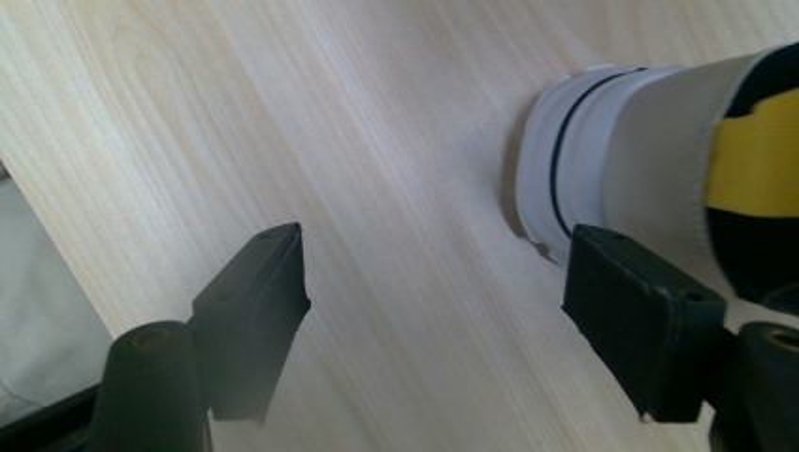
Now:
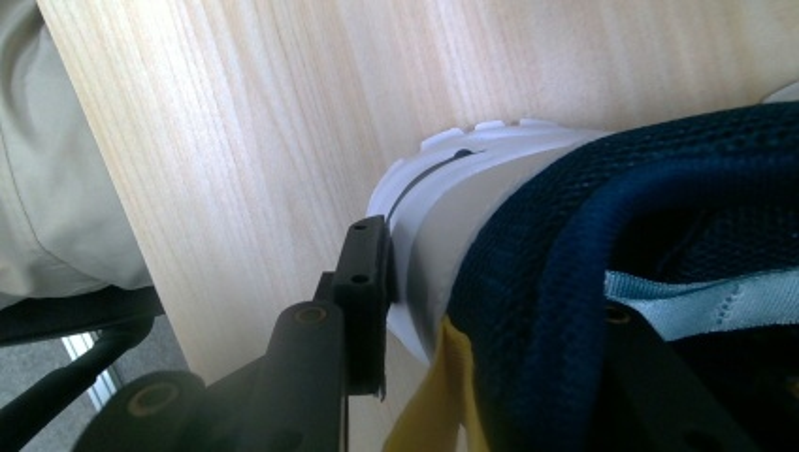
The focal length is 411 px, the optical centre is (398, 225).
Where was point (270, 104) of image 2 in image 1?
[222, 194]
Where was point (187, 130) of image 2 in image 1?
[152, 233]
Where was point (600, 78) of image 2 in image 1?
[484, 114]
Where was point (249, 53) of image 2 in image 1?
[197, 156]
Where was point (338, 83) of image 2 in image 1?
[277, 164]
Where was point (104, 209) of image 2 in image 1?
[73, 336]
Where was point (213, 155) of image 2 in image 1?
[179, 249]
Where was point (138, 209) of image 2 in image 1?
[115, 316]
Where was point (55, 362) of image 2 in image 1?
out of view
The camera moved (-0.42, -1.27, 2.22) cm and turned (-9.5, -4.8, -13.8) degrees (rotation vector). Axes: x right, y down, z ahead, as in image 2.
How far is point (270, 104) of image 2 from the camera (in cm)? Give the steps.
Match in image 1: (222, 194)
Lens distortion: small
Corrected for the turn = (222, 194) rotated by (9.5, 4.8, 13.8) degrees = (276, 89)
Shift in y = 89 − 104 = -15 px
Pixels from centre = 89 − 225 = -136 px
Depth = (focal length × move down − pixels from centre × move ahead) / shift = (411 × (-1.27) − (-136) × 2.22) / (-15) = (-521.97 − (-301.92)) / (-15) = -220.05 / (-15) = 14.7 cm
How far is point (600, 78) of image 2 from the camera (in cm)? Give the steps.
Match in image 1: (484, 114)
Lens distortion: small
Corrected for the turn = (484, 114) rotated by (9.5, 4.8, 13.8) degrees = (561, 64)
Shift in x = 561 − 600 = -39 px
Pixels from centre = 561 − 398 = 163 px
Depth = (focal length × move right − pixels from centre × move ahead) / shift = (411 × (-0.42) − 163 × 2.22) / (-39) = (-172.62 − 361.86) / (-39) = -534.48 / (-39) = 13.7 cm
